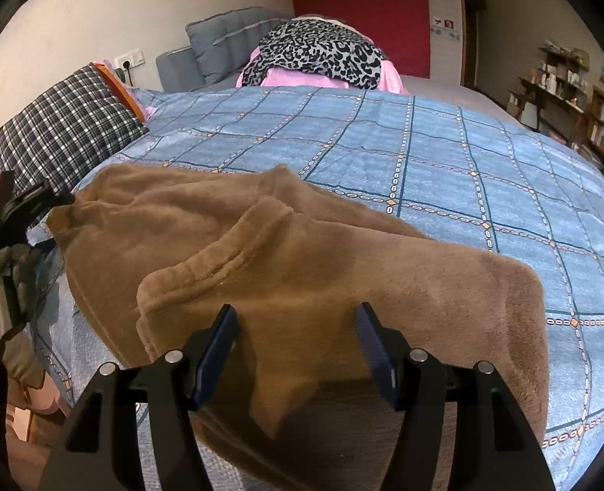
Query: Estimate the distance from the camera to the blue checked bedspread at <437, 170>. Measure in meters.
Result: Roughly 0.322 m from the viewpoint.
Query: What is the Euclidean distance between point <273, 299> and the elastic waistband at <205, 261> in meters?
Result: The distance is about 0.052 m.
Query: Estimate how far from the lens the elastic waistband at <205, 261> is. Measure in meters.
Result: 0.148 m from the camera.
